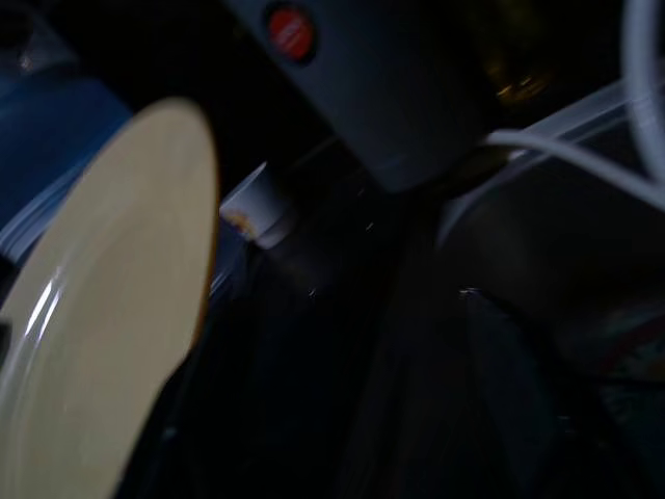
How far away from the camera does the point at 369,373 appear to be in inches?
8.82

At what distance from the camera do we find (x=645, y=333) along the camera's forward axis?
13.47 inches

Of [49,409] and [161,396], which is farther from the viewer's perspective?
[49,409]

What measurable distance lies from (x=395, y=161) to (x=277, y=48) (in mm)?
129

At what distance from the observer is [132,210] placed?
0.23m

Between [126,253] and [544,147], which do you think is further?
[544,147]

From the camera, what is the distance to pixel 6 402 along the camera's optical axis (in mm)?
231

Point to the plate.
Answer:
[114,303]

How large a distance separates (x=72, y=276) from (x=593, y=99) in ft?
1.22

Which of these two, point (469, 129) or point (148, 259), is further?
point (469, 129)

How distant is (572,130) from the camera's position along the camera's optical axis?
31.8 cm

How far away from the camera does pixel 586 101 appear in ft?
1.03

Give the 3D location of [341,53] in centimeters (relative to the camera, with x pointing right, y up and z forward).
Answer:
(0.6, 13.9, 31.2)

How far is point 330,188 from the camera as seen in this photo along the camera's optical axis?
521 mm

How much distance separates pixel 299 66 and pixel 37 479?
0.986ft

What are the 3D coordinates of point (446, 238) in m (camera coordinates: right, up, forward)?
(0.091, 0.002, 0.339)

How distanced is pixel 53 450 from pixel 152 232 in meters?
0.11

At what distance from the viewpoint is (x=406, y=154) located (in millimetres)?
349
